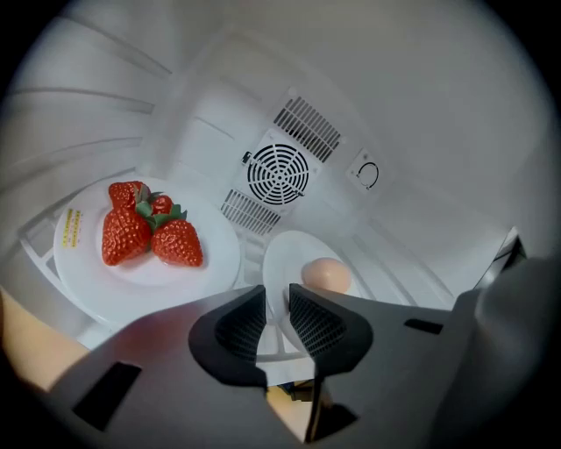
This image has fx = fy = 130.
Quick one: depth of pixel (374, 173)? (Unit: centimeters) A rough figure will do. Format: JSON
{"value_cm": 18}

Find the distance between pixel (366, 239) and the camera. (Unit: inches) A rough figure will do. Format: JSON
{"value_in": 8}

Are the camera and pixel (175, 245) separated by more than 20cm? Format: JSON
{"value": false}

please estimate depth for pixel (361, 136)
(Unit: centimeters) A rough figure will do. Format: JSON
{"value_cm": 15}

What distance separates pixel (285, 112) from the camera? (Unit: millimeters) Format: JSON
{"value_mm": 130}

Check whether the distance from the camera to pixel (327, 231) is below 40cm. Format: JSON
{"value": true}

